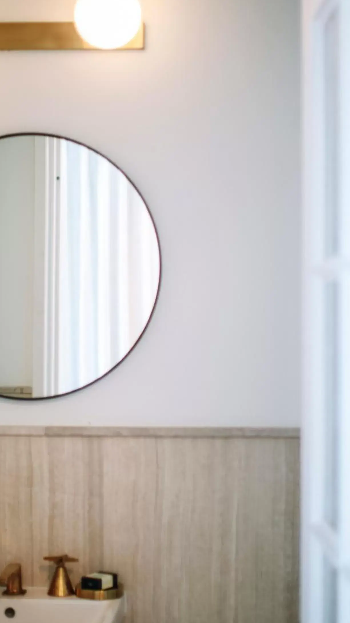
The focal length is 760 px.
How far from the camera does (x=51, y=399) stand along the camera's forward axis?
2244 millimetres

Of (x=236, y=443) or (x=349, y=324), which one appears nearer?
(x=349, y=324)

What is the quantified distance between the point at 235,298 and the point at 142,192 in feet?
1.37

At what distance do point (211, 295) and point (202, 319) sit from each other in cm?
8

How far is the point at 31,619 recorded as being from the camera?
2.10 meters

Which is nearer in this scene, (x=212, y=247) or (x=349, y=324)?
(x=349, y=324)

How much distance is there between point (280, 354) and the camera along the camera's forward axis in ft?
7.26

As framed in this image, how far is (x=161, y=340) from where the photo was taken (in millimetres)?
2226

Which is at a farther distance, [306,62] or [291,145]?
[291,145]

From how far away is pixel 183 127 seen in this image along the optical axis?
2.23 m

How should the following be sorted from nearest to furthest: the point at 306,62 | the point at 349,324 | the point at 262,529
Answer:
the point at 349,324
the point at 306,62
the point at 262,529

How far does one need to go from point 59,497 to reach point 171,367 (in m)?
0.50

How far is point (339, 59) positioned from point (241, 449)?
4.15ft

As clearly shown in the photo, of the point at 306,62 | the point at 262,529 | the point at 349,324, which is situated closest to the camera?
the point at 349,324

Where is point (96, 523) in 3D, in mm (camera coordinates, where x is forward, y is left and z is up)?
(2217, 226, -611)

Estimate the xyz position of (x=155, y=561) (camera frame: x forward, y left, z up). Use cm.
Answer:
(220, 6, -71)

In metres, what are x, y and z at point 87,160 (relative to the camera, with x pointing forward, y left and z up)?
(2.23, 0.26, 0.44)

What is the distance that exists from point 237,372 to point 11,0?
1.30 metres

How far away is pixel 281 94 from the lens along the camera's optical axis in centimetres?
223

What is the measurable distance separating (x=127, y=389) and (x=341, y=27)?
130 cm

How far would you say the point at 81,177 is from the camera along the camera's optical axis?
2234 millimetres

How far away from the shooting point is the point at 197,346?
2223mm

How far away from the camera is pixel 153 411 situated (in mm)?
2225
